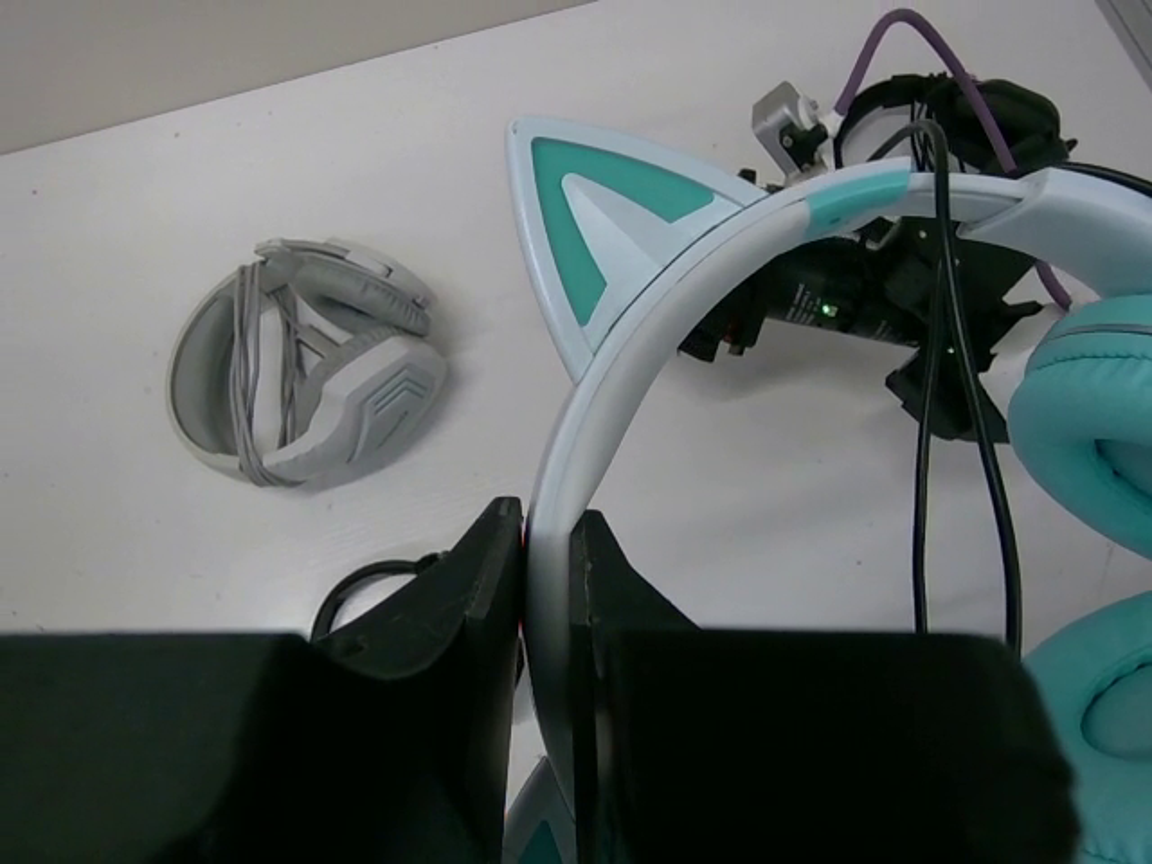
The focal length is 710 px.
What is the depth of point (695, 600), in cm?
53.6
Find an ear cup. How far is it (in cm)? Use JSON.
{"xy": [1082, 404], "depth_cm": 15.4}
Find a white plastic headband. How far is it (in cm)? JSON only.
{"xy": [666, 269], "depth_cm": 13.8}
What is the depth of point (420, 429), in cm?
57.9
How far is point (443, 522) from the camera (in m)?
0.558
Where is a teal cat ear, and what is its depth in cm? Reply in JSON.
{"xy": [609, 202], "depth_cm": 13.9}
